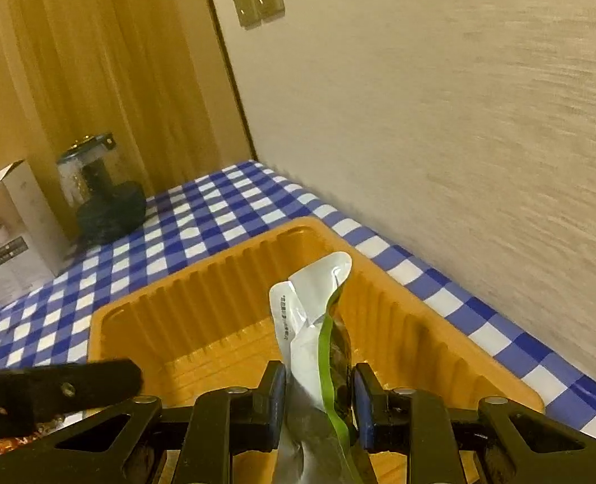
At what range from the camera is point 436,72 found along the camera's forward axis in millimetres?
266

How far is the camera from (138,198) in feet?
2.15

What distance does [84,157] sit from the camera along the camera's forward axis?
1.906 ft

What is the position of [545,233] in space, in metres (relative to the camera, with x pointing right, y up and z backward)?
(0.153, 0.007, -0.229)

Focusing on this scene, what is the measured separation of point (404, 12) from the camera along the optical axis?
265mm

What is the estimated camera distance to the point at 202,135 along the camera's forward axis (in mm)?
764

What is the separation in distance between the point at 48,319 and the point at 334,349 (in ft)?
1.68

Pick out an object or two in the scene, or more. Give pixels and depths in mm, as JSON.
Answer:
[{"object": "silver-and-green snack packet", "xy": [314, 327], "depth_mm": 129}, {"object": "white box", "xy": [9, 243], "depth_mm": 545}]

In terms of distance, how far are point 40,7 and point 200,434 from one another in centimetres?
78.8

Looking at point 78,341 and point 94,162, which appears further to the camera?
point 94,162

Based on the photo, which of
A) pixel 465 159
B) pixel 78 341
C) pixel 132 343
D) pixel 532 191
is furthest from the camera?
pixel 78 341

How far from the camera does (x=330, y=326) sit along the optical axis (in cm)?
12.9

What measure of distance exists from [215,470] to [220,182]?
2.286 feet

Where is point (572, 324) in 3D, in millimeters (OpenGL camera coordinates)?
(178, -51, -227)

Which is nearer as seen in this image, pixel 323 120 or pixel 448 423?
pixel 448 423

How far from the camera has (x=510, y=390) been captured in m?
0.16

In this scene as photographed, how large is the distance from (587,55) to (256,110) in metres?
0.60

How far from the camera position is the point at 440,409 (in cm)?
8.1
